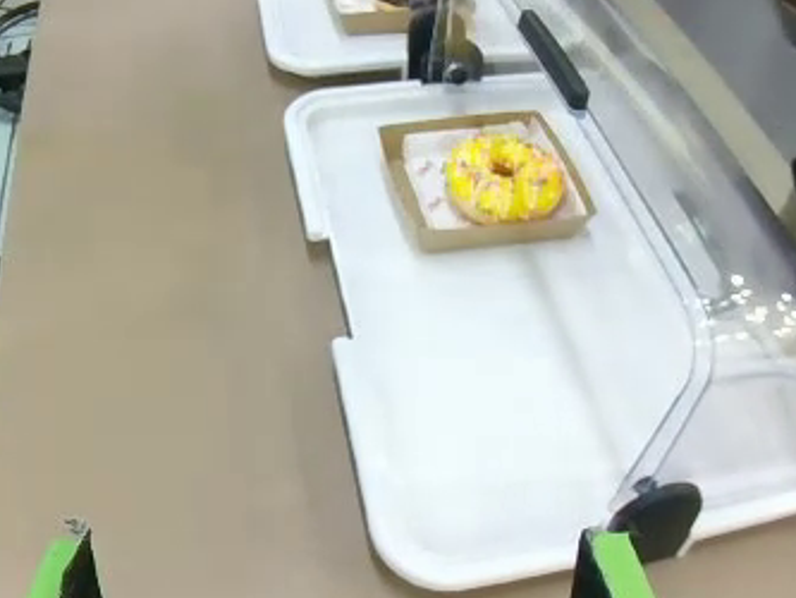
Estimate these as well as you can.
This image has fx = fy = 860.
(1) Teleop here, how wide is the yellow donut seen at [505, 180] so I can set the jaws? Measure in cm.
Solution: 9.2 cm.
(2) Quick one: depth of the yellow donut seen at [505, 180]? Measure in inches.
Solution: 25.6 in.
